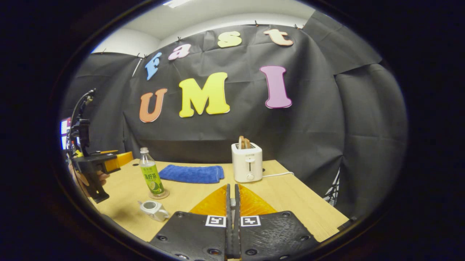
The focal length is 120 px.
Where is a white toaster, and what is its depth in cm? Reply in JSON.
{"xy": [247, 158], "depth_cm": 43.3}
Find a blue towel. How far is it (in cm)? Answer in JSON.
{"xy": [207, 175], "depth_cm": 54.3}
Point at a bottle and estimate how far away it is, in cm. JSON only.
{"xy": [158, 193], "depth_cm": 33.2}
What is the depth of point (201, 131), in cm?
69.2
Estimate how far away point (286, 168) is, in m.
0.62
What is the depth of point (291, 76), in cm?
49.2
